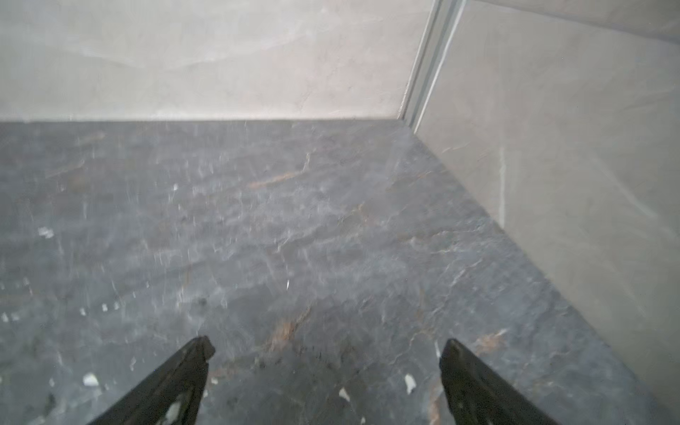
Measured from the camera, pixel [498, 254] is 10.2 inches away.
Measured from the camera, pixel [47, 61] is 12.2 inches away.
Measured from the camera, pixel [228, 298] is 7.7 inches away.
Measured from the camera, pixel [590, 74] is 9.6 inches away.
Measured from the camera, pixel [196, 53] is 13.9 inches away.
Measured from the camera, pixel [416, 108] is 18.9 inches away.
